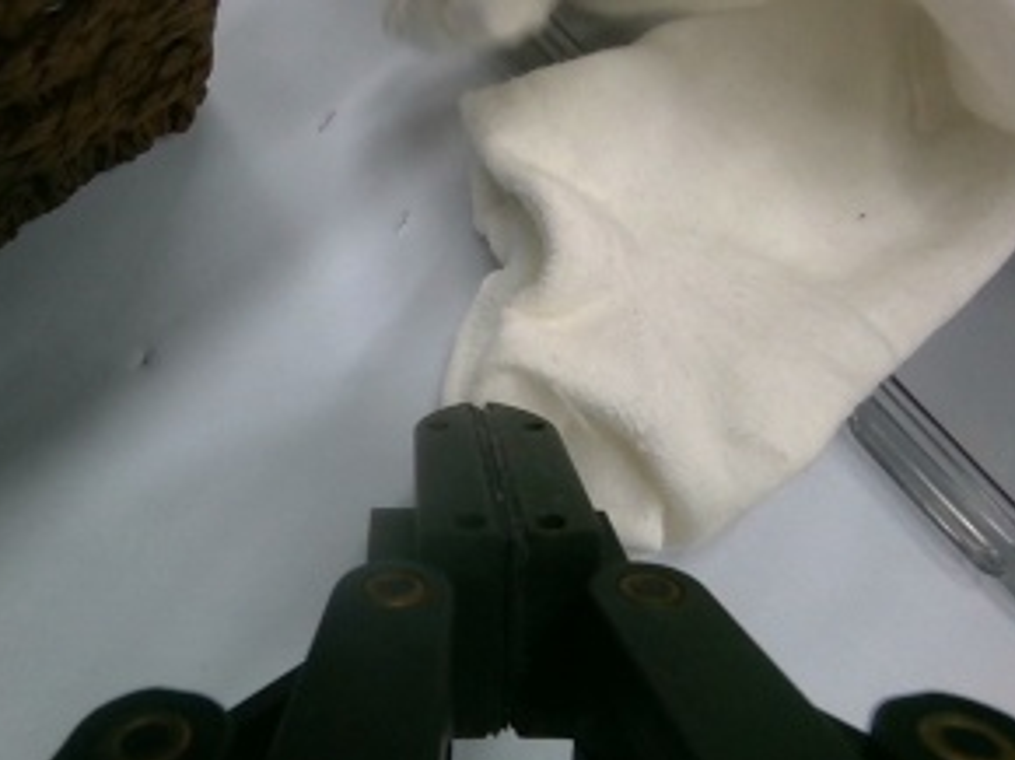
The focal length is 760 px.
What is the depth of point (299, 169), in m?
0.128
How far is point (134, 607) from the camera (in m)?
0.103
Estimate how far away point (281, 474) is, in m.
0.114
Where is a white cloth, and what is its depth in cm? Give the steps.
Location: (754, 204)
Edges: (547, 72), (874, 388)
Apparent size = sqrt((874 - 547)**2 + (388 - 72)**2) = 455 px
Physical size ~ 6.7 cm
Depth = focal length * physical size / apparent size = 760 * 6.7 / 455 = 11.2 cm
